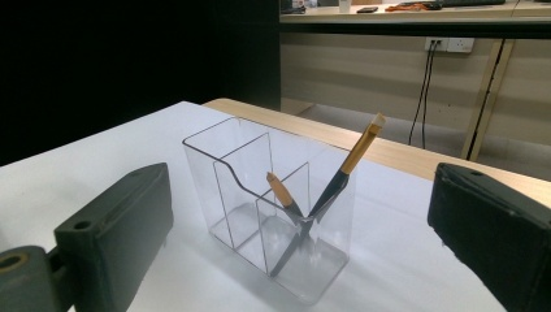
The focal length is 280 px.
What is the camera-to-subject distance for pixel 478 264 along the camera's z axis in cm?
7.6

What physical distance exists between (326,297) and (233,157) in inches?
4.91

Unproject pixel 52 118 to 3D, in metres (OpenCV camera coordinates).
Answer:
(-0.818, -0.133, 1.031)

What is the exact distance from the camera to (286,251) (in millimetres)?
187

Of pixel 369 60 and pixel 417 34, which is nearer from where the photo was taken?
pixel 417 34

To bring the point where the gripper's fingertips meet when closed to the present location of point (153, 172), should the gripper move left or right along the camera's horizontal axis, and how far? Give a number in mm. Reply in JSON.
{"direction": "left", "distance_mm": 41}

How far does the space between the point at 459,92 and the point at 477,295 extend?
1.25 m

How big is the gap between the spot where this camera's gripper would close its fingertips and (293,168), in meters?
0.13

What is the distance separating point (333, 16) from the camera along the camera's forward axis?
4.412ft

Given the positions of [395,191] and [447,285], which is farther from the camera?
[395,191]

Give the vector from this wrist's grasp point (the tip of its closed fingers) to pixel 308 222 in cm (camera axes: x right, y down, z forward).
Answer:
(1.1, 3.3, 5.1)

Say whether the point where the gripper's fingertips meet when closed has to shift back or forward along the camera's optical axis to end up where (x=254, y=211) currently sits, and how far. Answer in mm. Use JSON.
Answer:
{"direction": "forward", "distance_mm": 82}

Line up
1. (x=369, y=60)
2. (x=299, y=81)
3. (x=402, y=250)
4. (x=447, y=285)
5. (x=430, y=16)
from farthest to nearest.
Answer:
(x=299, y=81) > (x=369, y=60) > (x=430, y=16) > (x=402, y=250) > (x=447, y=285)

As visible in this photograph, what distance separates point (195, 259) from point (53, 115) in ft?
3.63

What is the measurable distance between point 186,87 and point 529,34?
133.8 cm

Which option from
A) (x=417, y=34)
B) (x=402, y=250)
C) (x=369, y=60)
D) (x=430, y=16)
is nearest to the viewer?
(x=402, y=250)

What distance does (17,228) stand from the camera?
12.05 inches

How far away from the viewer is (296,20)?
51.74 inches

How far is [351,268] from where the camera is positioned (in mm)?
226

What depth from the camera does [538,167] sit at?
1.33 metres

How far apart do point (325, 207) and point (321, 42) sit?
1.50 meters

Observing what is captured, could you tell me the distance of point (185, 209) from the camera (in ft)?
1.01

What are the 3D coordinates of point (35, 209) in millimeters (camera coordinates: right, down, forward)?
(-284, 65, 332)

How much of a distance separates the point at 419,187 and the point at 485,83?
3.698 ft

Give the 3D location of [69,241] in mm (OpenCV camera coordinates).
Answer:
(-36, 15, 50)

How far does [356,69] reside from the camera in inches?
57.31

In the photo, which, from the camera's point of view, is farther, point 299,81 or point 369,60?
point 299,81
